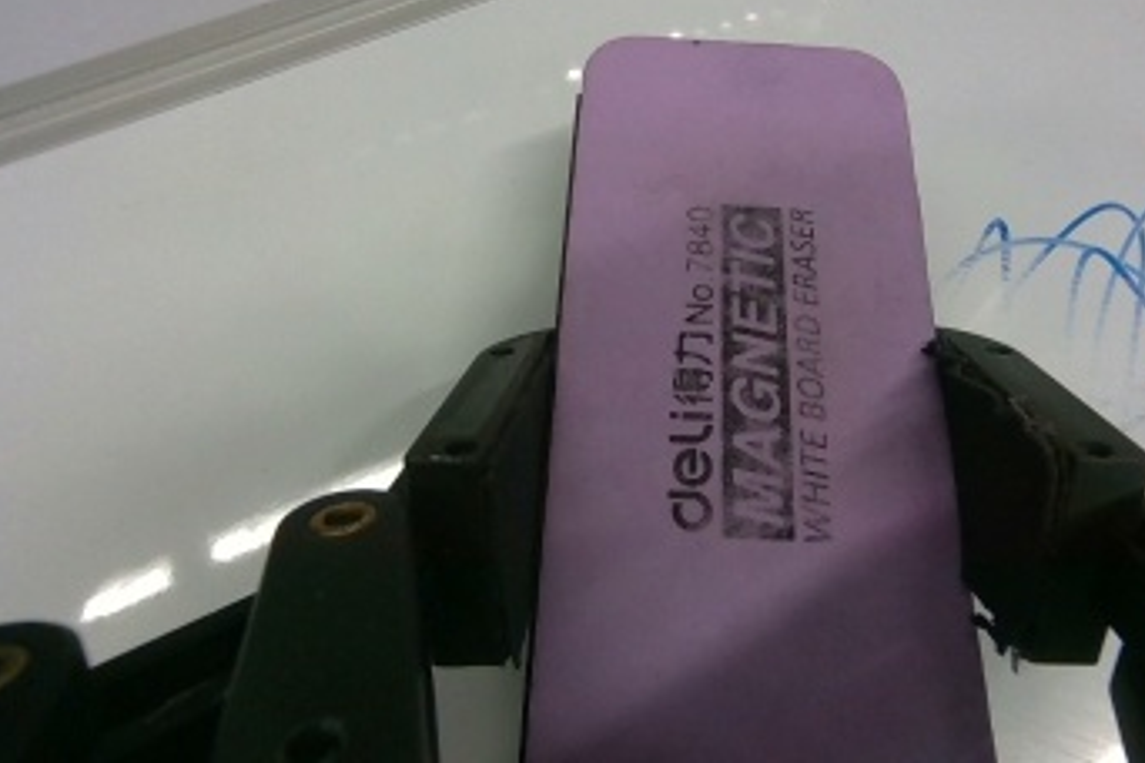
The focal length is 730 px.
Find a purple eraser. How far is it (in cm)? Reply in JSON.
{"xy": [754, 634], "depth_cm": 7.4}
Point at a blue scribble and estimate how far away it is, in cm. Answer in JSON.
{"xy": [1123, 256], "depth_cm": 13.7}
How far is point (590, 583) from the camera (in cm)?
7.5
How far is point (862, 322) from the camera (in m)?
0.088
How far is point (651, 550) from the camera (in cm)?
7.7
